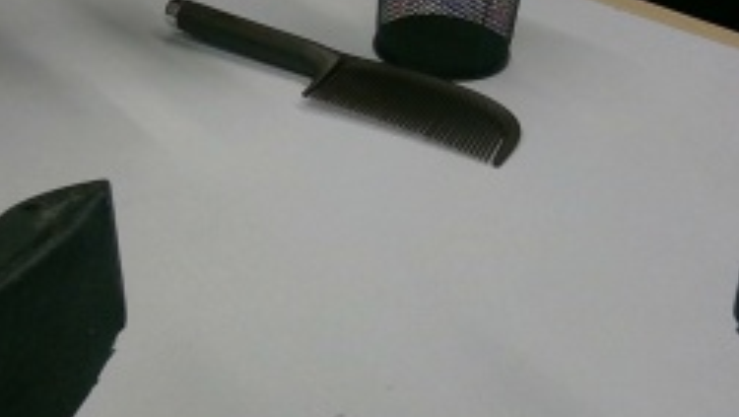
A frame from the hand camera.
- point <707, 282> observed depth: 24 cm.
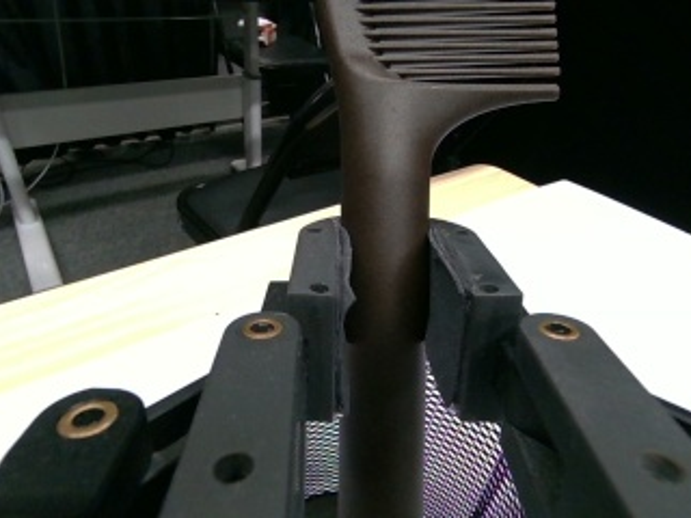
- point <288, 55> observed depth: 181 cm.
